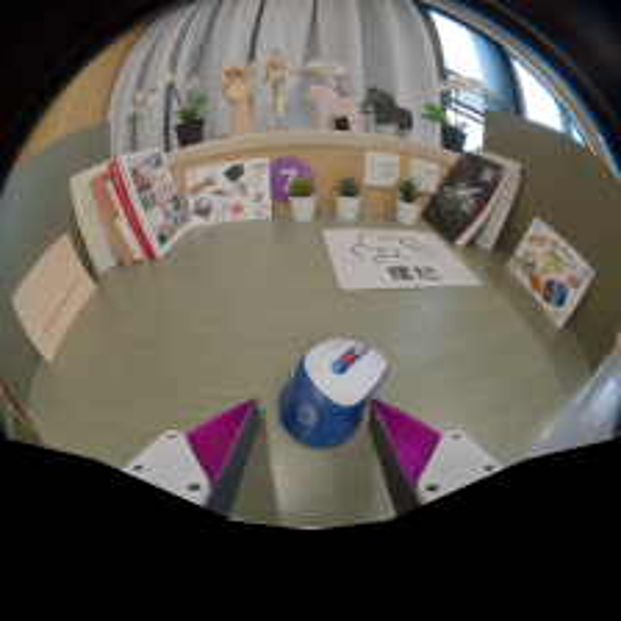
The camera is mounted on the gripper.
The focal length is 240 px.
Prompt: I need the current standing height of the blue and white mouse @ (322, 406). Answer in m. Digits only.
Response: 0.042

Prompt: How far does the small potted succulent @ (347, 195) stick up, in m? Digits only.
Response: 0.091

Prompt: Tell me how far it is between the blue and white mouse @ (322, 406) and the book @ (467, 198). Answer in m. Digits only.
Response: 0.543

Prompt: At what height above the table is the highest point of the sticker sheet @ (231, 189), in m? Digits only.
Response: 0.134

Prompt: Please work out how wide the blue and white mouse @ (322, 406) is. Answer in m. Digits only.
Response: 0.055

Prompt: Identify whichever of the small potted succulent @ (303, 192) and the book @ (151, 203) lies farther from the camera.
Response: small potted succulent

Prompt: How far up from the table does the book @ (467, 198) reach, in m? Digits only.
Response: 0.203

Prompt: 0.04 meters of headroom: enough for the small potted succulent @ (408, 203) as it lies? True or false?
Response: False

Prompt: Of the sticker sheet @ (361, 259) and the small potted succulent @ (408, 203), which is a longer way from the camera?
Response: small potted succulent

